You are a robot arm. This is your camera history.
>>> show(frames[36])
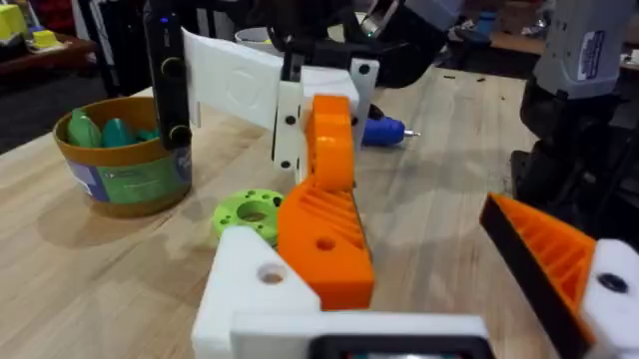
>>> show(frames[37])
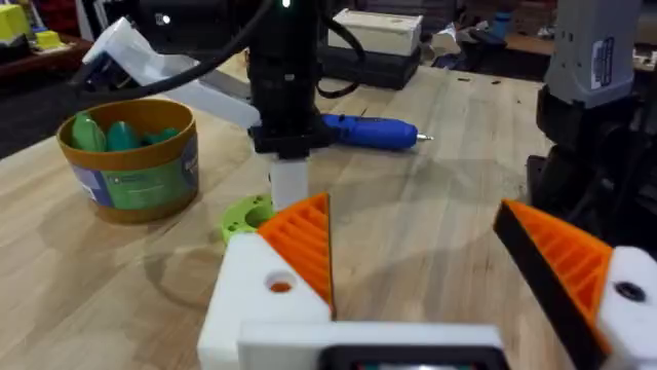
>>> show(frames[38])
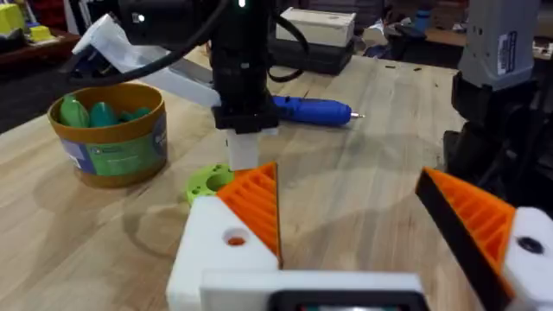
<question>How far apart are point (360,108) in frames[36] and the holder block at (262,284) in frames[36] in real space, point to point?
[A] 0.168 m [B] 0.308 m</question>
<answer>[A]</answer>
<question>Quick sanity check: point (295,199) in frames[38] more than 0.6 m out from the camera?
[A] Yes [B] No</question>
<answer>[B]</answer>
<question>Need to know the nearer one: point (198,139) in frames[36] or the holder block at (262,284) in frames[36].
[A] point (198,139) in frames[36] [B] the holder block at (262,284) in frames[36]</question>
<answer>[B]</answer>
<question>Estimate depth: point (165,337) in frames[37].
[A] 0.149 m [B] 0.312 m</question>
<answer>[B]</answer>
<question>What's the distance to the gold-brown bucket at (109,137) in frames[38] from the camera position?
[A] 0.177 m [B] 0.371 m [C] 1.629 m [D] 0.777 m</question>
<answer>[B]</answer>
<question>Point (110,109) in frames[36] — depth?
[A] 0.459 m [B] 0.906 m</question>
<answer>[A]</answer>
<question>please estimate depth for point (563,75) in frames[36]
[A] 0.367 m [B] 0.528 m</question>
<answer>[A]</answer>
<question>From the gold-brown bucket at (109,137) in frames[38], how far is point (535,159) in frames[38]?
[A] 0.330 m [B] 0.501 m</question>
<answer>[B]</answer>
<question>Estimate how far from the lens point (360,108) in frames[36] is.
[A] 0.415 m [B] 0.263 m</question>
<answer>[B]</answer>
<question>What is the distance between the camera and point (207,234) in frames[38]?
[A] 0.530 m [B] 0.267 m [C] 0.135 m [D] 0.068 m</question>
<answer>[C]</answer>
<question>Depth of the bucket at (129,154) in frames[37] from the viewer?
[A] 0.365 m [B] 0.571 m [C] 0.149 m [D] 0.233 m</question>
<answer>[A]</answer>
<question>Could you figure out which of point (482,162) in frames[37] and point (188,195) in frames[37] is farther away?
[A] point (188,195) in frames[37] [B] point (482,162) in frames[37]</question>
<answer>[B]</answer>
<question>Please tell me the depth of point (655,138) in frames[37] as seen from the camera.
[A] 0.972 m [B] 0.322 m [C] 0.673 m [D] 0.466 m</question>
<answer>[B]</answer>
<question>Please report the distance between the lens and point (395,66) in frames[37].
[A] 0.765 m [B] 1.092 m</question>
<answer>[A]</answer>
